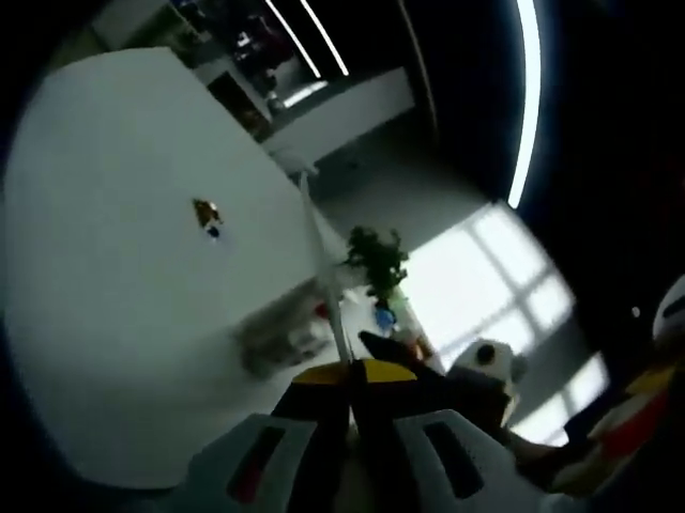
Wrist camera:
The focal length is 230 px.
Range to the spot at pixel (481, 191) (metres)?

2.640

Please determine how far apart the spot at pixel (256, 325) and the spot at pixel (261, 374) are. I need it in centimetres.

8.1

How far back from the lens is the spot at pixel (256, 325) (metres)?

0.276

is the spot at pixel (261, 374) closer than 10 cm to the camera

no

